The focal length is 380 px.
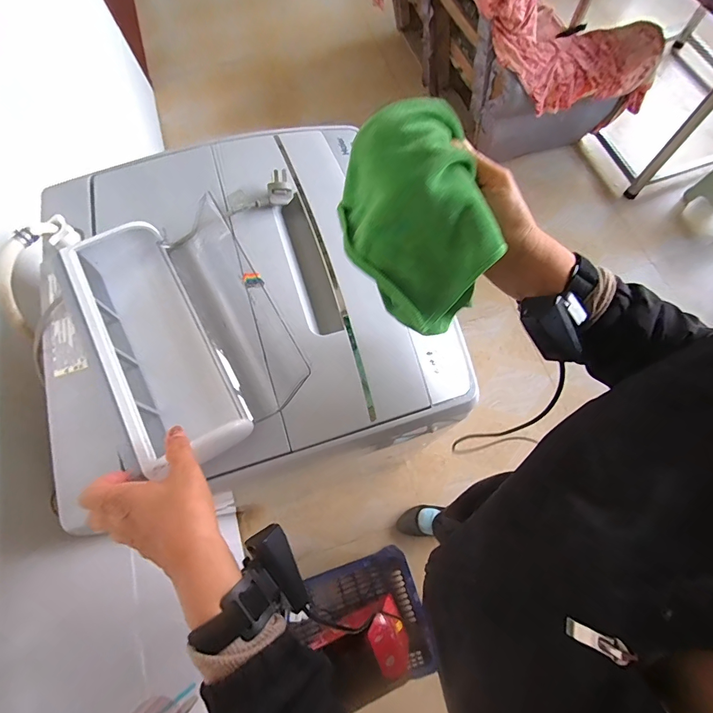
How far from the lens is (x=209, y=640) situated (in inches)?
10.37

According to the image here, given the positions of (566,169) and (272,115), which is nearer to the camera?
(566,169)

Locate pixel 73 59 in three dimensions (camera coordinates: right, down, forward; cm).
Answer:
(-114.6, -120.3, 155.1)

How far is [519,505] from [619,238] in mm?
1712

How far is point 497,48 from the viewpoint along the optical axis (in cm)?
122.5

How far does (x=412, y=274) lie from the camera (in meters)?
0.346

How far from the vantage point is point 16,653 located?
0.481 m

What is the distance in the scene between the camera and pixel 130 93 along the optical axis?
1.783 metres

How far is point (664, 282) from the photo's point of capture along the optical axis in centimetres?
140.7

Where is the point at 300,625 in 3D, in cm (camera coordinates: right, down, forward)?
(-16.8, 81.3, 115.6)

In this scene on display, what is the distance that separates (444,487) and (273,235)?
3.500ft

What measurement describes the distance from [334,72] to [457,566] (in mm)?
2513

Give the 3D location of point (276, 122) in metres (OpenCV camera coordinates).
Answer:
(-0.452, -1.329, 2.173)

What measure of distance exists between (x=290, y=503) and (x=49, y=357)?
3.178 ft

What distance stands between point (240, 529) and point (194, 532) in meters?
1.060

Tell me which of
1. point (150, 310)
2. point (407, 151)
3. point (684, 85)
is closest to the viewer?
point (407, 151)

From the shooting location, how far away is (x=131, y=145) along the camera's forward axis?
181.8 cm

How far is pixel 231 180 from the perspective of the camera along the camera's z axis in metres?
0.587

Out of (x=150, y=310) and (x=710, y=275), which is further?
(x=710, y=275)

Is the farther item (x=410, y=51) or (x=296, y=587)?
(x=410, y=51)

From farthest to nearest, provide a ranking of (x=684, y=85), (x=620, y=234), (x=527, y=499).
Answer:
(x=684, y=85)
(x=620, y=234)
(x=527, y=499)

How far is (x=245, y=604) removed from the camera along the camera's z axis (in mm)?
277

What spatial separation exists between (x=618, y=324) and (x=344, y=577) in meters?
1.137
